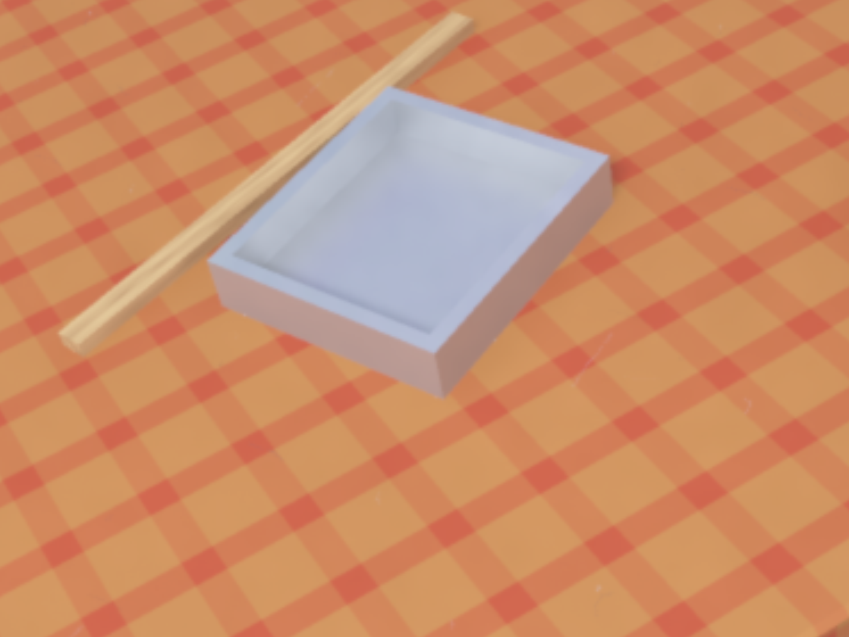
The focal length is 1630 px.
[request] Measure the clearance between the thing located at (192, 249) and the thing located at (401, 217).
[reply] 1.2 cm
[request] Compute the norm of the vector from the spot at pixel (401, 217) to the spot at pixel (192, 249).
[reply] 6.2 cm
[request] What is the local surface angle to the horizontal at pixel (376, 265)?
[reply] 0 deg
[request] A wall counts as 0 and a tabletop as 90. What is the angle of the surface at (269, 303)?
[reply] 0 deg
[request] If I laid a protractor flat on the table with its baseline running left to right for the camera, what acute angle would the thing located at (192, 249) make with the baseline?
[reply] 49 deg
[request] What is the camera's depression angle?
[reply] 44 deg
